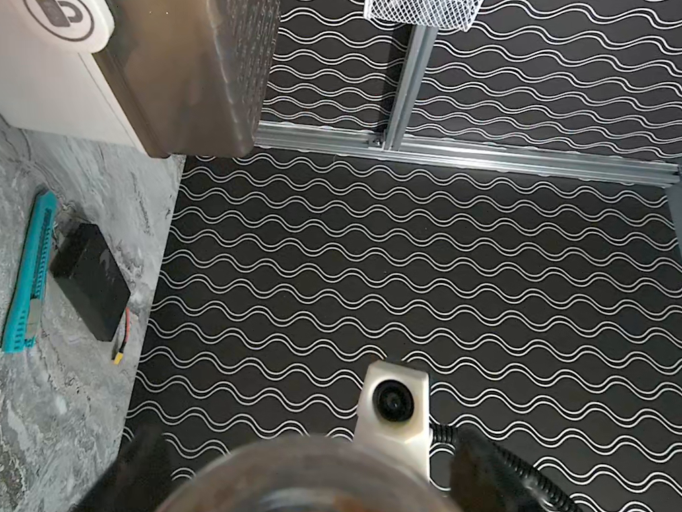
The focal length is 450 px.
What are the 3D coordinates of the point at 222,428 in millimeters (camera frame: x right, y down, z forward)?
(-195, 256, 757)

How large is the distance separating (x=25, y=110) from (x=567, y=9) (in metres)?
0.635

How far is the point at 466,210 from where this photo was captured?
88.8cm

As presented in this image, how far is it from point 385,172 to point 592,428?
20.80 inches

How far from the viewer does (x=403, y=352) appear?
80.4 cm

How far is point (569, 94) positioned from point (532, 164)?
181mm

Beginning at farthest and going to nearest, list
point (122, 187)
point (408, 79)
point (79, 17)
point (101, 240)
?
point (408, 79) → point (122, 187) → point (101, 240) → point (79, 17)

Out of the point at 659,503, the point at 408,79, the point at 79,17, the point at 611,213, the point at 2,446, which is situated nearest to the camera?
the point at 79,17

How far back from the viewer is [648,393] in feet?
2.602

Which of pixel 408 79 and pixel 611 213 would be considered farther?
pixel 611 213

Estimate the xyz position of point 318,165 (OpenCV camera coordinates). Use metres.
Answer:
(-0.048, -0.175, 0.898)

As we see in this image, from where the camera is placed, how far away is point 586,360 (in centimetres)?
80.8

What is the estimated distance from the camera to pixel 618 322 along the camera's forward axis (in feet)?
2.721

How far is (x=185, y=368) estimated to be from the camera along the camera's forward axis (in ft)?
2.541

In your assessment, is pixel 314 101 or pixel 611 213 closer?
pixel 314 101

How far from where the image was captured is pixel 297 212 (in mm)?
866

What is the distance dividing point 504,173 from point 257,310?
54.7cm

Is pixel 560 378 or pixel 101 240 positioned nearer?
pixel 101 240

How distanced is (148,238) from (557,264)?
0.718 m

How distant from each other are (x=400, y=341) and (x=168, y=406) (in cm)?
40.0

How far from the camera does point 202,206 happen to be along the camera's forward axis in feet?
2.799

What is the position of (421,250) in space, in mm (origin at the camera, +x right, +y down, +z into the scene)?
(146, -14, 857)

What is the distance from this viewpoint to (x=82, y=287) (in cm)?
47.9
